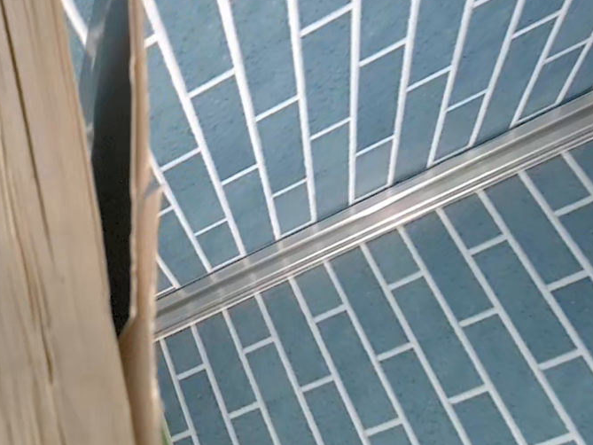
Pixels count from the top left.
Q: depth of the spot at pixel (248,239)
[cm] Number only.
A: 67.9
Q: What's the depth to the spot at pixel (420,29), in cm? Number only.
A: 52.2
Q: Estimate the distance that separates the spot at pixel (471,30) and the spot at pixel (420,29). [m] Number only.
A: 0.053
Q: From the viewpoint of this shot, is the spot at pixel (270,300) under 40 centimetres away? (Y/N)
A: N
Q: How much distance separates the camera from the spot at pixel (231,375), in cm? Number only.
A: 68.1
